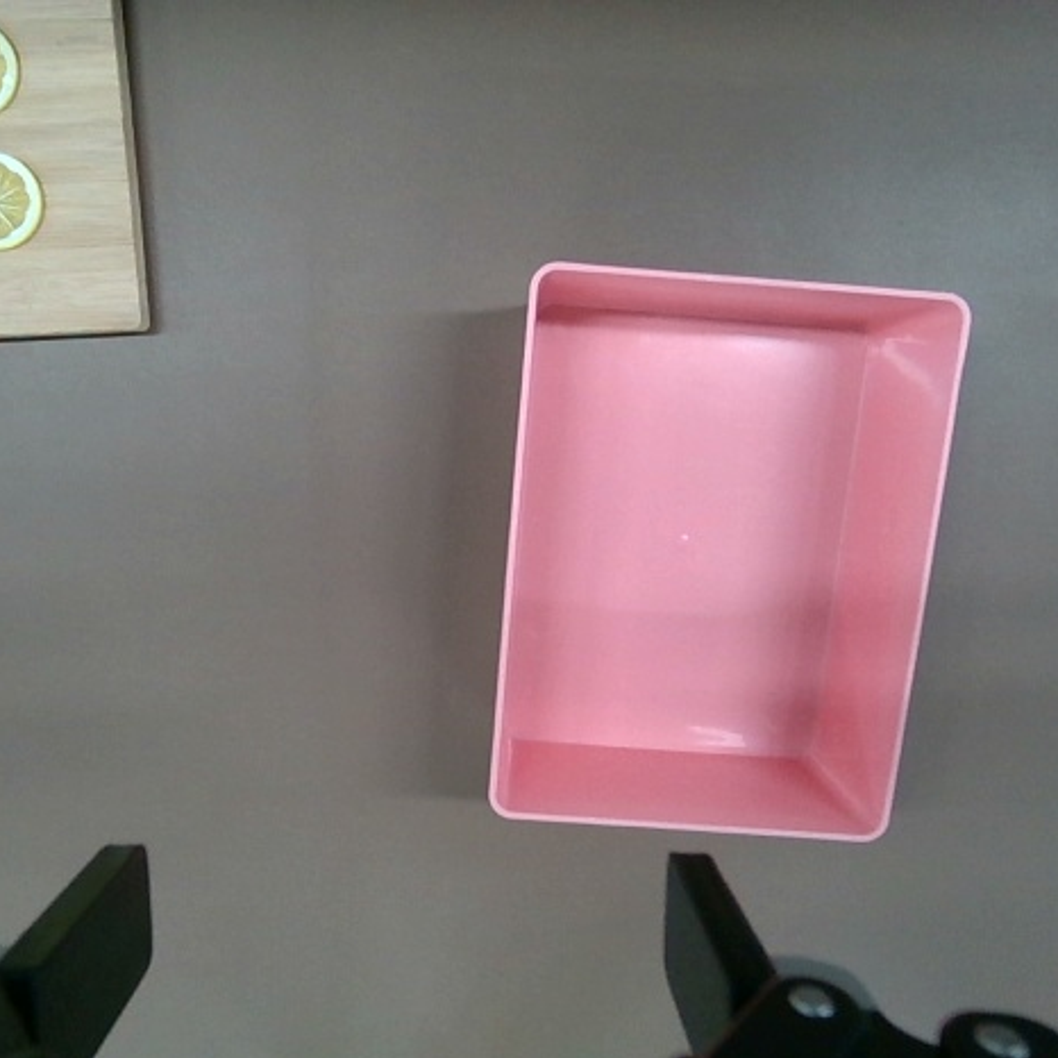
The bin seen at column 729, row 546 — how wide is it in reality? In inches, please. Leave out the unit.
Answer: 10.0
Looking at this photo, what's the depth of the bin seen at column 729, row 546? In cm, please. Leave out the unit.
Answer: 59.3
